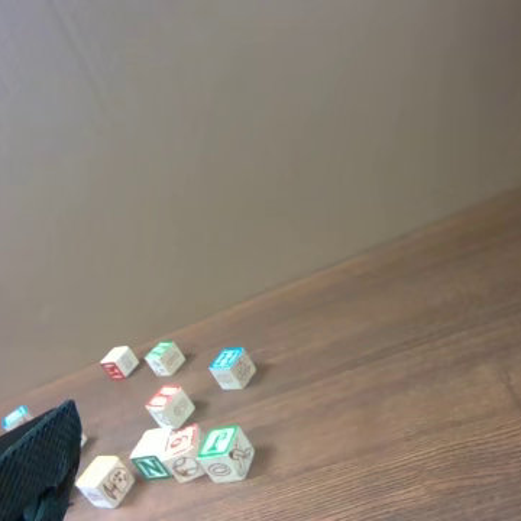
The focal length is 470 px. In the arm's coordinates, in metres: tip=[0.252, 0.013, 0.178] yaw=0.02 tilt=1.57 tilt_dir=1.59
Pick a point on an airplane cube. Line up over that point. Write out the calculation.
Airplane cube: pixel (226, 453)
Going straight down, the gripper lands: below the picture
Offset right in the picture: about -0.142 m
Offset up in the picture: about 0.189 m
Picture right, in the arm's axes = (cos(yaw), sin(yaw)) = (cos(0.02), sin(0.02)) = (1.000, 0.020)
Picture up, in the arm's axes = (-sin(yaw), cos(yaw)) = (-0.020, 1.000)
Move = offset right * picture right + offset up * picture up = -0.142 * (1.000, 0.020) + 0.189 * (-0.020, 1.000) = (-0.146, 0.186) m
New position = tip + move = (0.252, 0.013) + (-0.146, 0.186) = (0.106, 0.199) m
Length of the move = sqrt((-0.146)^2 + 0.186^2) = 0.236 m
Already lined up (within 0.02 m)? 0.236 >= 0.02, so no
